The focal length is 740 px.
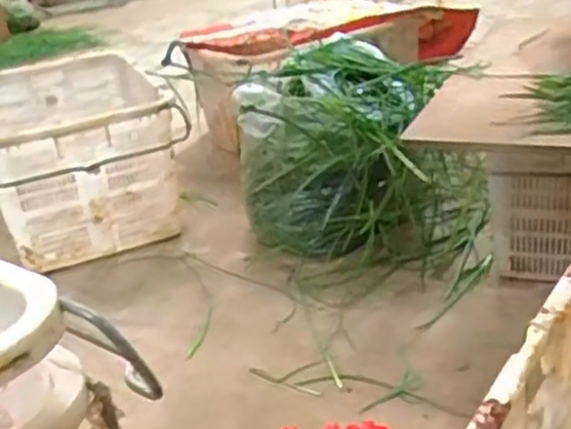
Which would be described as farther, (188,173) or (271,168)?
(188,173)

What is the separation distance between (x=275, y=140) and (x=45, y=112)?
2.821 feet

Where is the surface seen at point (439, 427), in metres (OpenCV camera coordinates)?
(0.236, 0.326, 1.129)

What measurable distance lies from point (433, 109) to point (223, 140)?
95.1cm

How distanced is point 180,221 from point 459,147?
2.572ft

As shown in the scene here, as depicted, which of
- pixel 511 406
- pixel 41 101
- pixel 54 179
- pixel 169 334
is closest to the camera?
pixel 511 406

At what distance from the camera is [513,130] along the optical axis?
119.2 centimetres

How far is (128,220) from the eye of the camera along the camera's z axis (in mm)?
1712

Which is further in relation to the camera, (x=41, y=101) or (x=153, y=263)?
(x=41, y=101)

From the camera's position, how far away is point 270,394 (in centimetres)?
124.0

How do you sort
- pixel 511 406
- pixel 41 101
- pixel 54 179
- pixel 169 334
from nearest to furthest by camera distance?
pixel 511 406 < pixel 169 334 < pixel 54 179 < pixel 41 101

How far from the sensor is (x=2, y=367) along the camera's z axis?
491 millimetres

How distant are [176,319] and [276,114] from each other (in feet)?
1.498

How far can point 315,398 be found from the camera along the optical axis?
48.52 inches

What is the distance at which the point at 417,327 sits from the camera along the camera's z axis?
1.403 meters

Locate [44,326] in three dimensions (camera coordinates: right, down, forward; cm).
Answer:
(-16.7, 7.8, 51.3)

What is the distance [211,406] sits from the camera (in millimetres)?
1210

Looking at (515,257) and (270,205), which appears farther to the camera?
(270,205)

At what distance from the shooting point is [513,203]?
141.0 centimetres

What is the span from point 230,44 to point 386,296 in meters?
0.904

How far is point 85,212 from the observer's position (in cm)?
166.0

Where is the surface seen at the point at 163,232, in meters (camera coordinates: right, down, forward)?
(-0.291, 0.043, 1.765)

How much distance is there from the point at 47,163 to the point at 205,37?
2.176 feet
